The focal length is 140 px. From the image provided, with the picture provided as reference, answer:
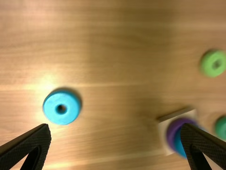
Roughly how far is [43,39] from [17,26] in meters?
0.041

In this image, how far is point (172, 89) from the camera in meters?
0.289

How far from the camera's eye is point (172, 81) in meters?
0.285

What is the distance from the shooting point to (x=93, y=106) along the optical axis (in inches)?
10.43

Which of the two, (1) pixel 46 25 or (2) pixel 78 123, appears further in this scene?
(2) pixel 78 123

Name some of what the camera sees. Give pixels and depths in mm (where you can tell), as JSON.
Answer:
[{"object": "table", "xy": [116, 70], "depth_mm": 259}, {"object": "purple ring", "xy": [171, 134]}]

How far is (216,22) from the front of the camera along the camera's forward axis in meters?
0.276

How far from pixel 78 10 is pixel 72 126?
0.206 metres

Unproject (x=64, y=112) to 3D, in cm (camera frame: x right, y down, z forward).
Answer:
(-8.7, 4.9, 24.0)

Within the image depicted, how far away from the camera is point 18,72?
0.228m

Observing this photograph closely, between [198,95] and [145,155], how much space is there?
0.180 metres

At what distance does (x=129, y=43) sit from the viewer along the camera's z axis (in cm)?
25.2

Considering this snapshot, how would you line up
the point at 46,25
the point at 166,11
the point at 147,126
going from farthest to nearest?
the point at 147,126 > the point at 166,11 > the point at 46,25

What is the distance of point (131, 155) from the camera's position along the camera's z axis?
0.304 metres

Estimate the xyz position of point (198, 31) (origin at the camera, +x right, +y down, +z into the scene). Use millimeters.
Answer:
(170, -104, 273)

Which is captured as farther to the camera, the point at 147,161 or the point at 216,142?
the point at 147,161

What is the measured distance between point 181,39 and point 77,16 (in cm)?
19.8

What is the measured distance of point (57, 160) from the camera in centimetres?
27.4
